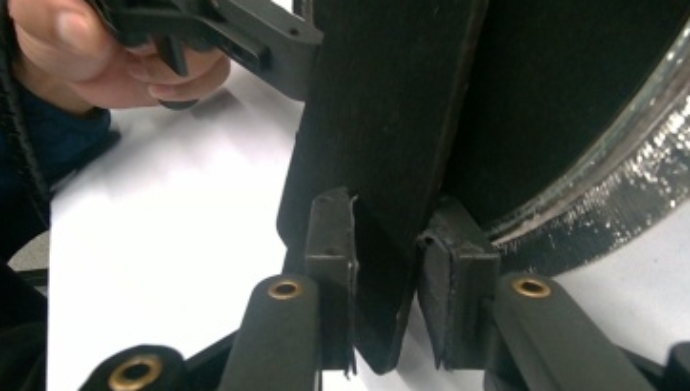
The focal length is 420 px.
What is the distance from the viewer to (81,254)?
0.22 meters

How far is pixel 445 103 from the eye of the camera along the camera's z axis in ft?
0.25

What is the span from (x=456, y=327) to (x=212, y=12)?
0.11 metres

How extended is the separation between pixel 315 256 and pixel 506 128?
4.8cm

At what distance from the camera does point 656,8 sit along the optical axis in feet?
0.24

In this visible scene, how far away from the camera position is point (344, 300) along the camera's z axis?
0.238ft

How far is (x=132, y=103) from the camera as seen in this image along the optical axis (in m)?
0.23

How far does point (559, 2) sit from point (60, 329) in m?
0.23

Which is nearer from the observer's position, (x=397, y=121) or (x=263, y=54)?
(x=397, y=121)

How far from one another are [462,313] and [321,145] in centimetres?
6.0

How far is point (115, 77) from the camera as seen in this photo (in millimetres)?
214

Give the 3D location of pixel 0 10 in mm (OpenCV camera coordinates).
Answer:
(-163, -88, 196)

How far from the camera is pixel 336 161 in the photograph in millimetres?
105

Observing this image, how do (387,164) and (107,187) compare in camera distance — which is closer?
(387,164)

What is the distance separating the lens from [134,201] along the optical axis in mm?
226

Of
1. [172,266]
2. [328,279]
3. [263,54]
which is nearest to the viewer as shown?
[328,279]

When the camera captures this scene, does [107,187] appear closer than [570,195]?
No

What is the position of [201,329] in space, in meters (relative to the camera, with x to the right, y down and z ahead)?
(-0.054, 0.051, 0.157)

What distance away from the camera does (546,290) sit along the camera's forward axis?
66 millimetres

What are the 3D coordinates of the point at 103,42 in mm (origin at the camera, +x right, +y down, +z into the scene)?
(-90, -57, 154)

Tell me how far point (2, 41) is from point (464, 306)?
0.828ft

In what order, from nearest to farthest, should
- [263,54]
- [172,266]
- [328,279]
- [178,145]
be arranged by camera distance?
[328,279], [263,54], [172,266], [178,145]
